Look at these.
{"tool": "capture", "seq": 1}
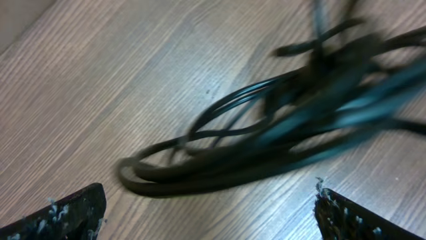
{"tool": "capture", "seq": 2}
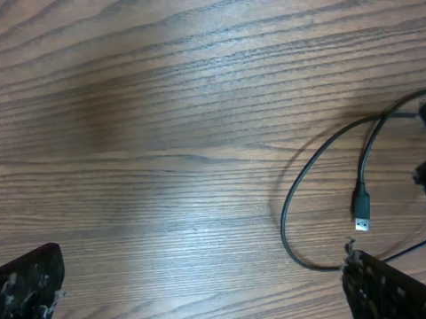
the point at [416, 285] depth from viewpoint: 0.07 m
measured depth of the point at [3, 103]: 0.22 m
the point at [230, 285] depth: 0.31 m
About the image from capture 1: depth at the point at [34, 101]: 0.30 m
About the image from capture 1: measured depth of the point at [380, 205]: 0.29 m
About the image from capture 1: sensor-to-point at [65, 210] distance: 0.07 m
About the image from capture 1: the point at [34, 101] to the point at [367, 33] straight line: 0.48 m
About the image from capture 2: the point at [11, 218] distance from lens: 0.25 m
